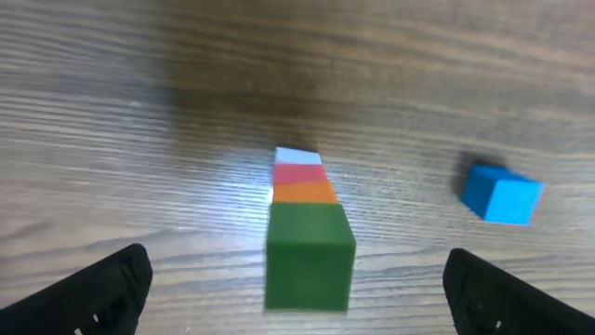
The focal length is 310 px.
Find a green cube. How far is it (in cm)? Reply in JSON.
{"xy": [310, 253], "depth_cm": 8.5}
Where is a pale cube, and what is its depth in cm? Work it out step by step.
Location: (297, 155)
Endpoints: (275, 154), (319, 156)
Apparent size = √((319 − 275)² + (156 − 154)²) = 44 px
Real size ≈ 2.5 cm
Distance from the camera = focal length × real size ÷ apparent size = 310 × 2.5 ÷ 44 = 17.6 cm
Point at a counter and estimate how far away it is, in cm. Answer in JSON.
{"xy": [139, 111], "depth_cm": 17.5}
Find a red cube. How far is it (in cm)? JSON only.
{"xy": [297, 174], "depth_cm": 14.4}
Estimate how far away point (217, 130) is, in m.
0.179
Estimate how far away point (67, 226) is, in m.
0.196
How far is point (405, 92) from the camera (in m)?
0.175
